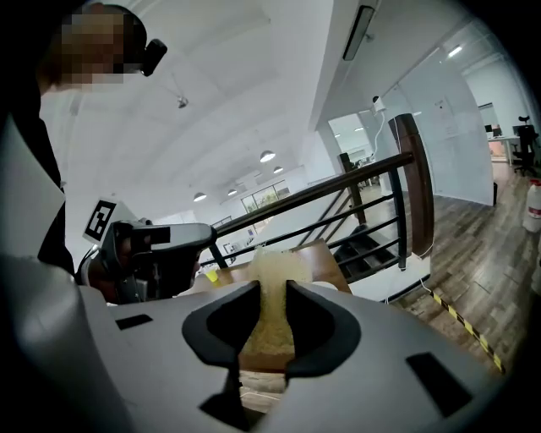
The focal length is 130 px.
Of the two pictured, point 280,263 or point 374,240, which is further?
point 374,240

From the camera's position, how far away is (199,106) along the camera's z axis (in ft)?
7.276

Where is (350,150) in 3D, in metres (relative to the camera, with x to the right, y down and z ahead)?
(2.307, -1.962, 3.248)

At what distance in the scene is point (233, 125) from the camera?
11.129ft

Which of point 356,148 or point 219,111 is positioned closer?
point 219,111

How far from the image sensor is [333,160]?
2.987 m

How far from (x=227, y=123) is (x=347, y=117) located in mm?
3518

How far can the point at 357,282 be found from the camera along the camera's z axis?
3.405 ft

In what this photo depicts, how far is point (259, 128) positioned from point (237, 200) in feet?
11.245

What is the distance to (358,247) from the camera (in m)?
1.870

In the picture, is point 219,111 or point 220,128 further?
point 220,128

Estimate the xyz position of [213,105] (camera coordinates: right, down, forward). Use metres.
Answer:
(-1.456, -2.718, 2.375)

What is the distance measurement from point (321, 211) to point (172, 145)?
4.469 meters

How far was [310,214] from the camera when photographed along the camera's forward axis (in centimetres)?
235.9

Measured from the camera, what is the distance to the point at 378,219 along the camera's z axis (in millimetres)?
2125

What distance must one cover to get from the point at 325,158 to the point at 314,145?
0.678m

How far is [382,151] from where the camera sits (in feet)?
9.084
